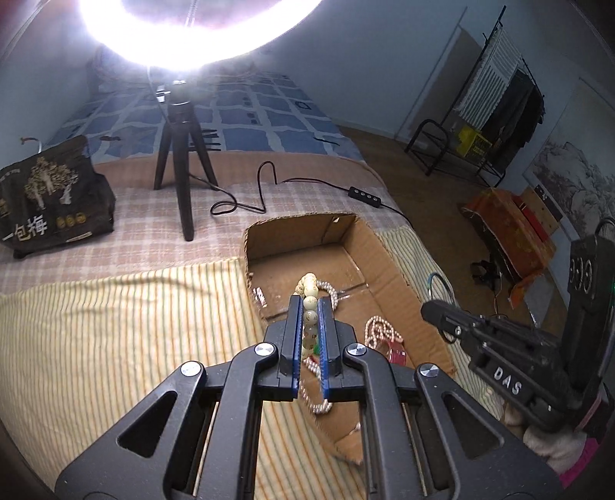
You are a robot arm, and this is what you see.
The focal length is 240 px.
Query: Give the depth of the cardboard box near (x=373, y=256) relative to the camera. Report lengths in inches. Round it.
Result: Approximately 12 inches.
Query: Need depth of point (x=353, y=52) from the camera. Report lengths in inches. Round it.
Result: Approximately 47 inches.
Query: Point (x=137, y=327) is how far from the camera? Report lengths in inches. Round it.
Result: Approximately 8 inches.
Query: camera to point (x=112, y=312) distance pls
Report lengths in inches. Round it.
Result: Approximately 7 inches.
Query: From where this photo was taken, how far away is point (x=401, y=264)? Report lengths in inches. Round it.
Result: Approximately 15 inches.
